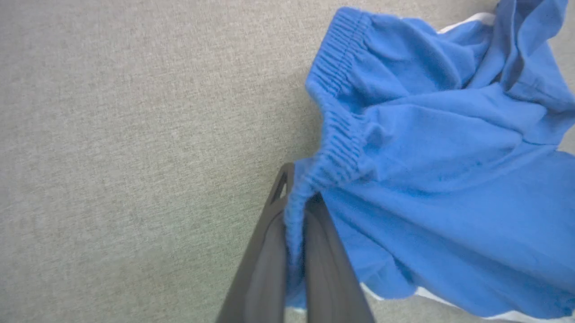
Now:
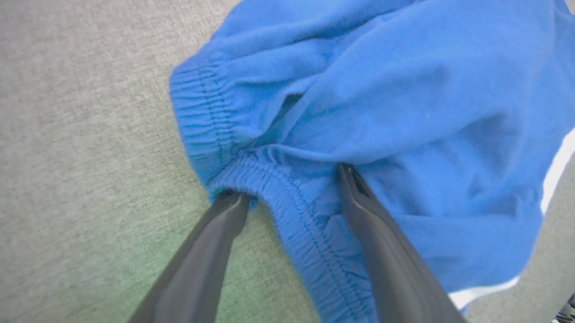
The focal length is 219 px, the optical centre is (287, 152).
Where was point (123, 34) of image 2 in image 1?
[283, 43]
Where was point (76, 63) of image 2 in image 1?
[254, 57]
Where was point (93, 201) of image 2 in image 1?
[263, 144]
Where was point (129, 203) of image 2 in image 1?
[284, 148]
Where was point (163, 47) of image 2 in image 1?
[307, 55]
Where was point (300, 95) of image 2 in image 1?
[400, 96]
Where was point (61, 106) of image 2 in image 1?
[246, 83]
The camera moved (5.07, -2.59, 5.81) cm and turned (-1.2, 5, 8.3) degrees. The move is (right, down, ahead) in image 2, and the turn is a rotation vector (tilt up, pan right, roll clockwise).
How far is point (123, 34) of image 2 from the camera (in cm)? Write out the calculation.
In image 1: (283, 43)
Lens distortion: small
With the camera's turn undone = (283, 43) rotated by (1.2, -5, -8.3) degrees = (247, 39)
Parallax in x = 247 − 123 = 124 px
Pixels from centre = 247 − 287 = -40 px
Depth = (focal length × move right − pixels from centre × move ahead) ÷ parallax = (219 × 5.07 − (-40) × 5.81) ÷ 124 = (1110.33 − (-232.4)) ÷ 124 = 1342.73 ÷ 124 = 10.8 cm
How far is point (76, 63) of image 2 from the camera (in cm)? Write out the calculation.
In image 1: (254, 57)
Lens distortion: too large to triangulate
Depth ≈ 9.7 cm
